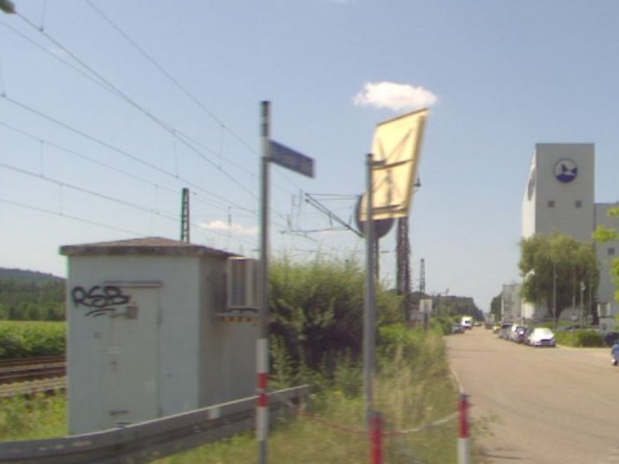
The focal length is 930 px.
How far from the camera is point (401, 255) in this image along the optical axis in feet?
208

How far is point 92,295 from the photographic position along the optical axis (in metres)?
11.6

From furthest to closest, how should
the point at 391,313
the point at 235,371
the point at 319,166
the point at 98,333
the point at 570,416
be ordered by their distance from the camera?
the point at 391,313 → the point at 570,416 → the point at 235,371 → the point at 98,333 → the point at 319,166

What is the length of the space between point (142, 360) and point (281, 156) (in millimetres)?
5294

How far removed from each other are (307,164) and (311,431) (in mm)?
2999

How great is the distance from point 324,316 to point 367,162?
22.0 ft

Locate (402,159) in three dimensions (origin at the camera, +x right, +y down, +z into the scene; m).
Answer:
(0.88, -0.64, 8.67)

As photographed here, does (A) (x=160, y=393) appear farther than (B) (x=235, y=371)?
No

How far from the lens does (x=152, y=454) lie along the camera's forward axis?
7188 millimetres

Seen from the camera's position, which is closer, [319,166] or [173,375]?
[319,166]

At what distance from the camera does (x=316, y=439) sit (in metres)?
8.56

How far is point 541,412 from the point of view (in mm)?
15373

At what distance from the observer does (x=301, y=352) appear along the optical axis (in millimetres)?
15403

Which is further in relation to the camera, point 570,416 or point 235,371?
point 570,416

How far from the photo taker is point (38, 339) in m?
44.8

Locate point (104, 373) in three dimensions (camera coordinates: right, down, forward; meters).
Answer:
(-2.44, 1.67, 11.56)

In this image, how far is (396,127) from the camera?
29.9 ft

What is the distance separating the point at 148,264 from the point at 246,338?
2283mm

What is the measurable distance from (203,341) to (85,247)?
179 centimetres

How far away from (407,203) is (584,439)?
16.9 ft

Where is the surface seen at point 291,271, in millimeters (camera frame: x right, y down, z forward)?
(-316, 772, 18806)

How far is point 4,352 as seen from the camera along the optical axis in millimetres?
42519

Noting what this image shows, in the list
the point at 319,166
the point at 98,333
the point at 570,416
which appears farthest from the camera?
the point at 570,416
